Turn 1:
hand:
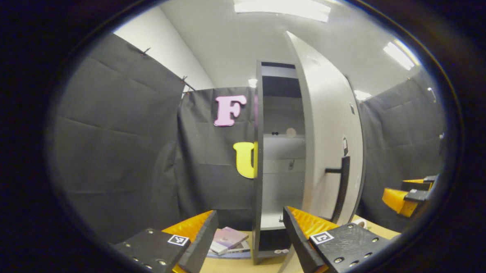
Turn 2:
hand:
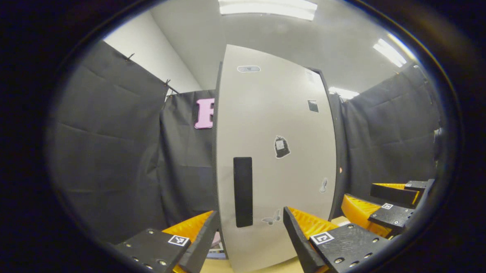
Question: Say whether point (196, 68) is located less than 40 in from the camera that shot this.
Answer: no

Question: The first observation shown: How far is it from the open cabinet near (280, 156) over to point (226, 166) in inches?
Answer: 19.5 in

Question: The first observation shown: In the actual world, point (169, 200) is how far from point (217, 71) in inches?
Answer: 106.5 in

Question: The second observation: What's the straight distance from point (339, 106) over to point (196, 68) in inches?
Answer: 100.6 in

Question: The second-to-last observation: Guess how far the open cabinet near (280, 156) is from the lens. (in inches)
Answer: 24.9 in

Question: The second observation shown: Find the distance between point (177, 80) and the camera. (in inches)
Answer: 71.0 in

